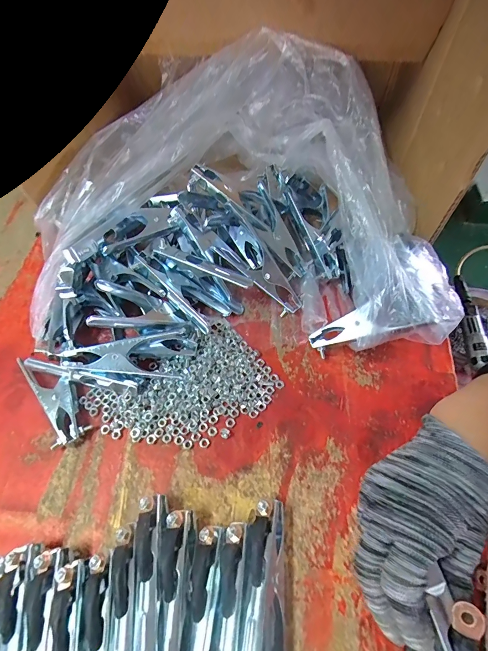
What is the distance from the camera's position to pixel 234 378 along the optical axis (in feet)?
1.30

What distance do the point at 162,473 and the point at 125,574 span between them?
93 mm

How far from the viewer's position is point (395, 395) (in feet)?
1.28

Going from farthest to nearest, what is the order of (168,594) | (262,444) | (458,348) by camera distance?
(458,348) > (262,444) > (168,594)

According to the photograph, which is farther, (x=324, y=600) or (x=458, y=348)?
(x=458, y=348)

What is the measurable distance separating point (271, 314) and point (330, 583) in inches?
11.53

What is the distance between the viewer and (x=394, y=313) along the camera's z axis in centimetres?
36.8

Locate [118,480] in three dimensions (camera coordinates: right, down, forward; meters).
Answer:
(-0.135, 0.167, 0.358)

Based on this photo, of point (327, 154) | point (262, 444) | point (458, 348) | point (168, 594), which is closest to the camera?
point (168, 594)

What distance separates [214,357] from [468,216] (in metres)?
1.87

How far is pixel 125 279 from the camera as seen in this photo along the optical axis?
43.7 centimetres

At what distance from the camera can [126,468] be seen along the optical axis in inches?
14.30

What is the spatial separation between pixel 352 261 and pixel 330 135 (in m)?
0.15

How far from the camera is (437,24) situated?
1.184 feet

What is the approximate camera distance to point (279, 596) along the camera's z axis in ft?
0.99

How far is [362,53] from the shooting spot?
61.5cm

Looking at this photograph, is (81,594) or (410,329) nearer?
(81,594)

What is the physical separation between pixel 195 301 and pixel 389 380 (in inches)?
10.30

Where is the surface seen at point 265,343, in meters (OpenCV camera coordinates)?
(0.028, 0.023, 0.424)

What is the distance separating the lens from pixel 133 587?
27.7cm

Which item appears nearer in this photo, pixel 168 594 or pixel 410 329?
pixel 168 594

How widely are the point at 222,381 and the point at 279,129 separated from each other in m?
0.38

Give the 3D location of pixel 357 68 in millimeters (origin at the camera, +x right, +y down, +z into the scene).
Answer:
(138, -313, 407)
